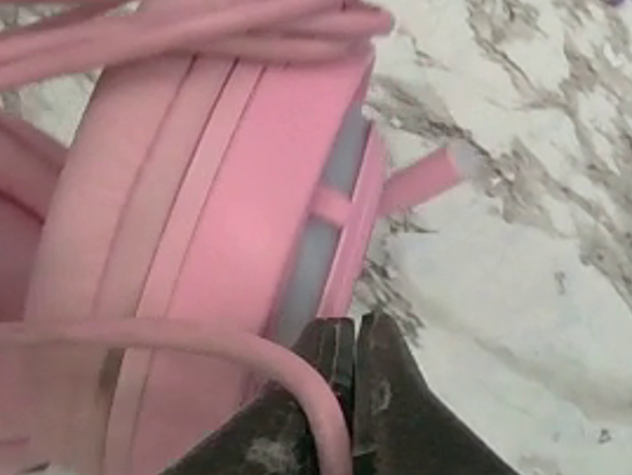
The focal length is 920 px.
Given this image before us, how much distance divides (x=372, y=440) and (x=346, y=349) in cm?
3.2

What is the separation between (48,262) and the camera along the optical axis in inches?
6.24

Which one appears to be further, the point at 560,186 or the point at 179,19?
the point at 560,186

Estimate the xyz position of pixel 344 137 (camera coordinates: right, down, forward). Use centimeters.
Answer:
(0.5, -1.8, 16.7)

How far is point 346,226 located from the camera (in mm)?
174

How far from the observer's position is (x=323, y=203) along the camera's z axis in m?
0.168

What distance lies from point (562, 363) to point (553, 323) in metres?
0.020

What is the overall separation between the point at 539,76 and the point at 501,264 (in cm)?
11.0

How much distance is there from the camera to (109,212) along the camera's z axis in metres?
0.156

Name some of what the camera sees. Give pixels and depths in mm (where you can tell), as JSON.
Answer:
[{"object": "pink cable", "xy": [200, 342]}, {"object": "ear cup", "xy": [200, 182], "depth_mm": 155}]

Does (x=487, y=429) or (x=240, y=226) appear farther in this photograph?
(x=487, y=429)

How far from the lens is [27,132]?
238mm

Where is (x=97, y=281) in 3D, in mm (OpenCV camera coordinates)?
(-36, 7, 156)

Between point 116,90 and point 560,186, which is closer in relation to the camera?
point 116,90

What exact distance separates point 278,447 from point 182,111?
82 mm

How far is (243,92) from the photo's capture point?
0.159 meters

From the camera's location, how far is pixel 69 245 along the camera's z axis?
0.157 meters

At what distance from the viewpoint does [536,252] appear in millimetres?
469
